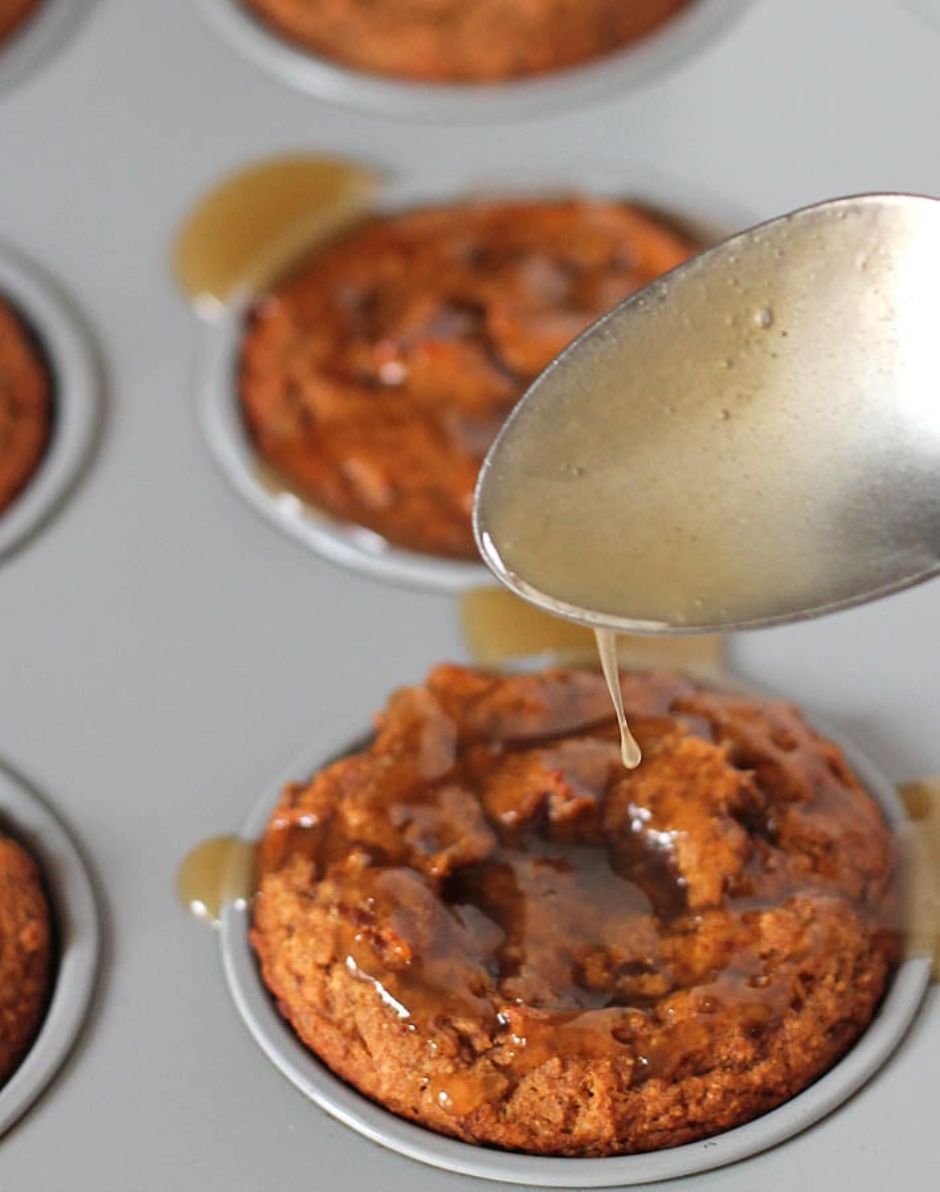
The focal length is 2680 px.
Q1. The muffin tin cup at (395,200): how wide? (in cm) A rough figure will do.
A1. Around 6 cm

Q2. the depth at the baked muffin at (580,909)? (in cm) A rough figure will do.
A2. Around 28 cm

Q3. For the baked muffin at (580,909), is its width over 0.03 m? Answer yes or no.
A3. Yes

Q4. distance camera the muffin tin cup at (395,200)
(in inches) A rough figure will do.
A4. Around 14 in

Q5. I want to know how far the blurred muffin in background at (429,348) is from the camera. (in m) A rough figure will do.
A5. Around 0.33 m

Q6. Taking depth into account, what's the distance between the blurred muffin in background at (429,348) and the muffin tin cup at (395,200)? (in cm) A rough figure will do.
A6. Around 3 cm

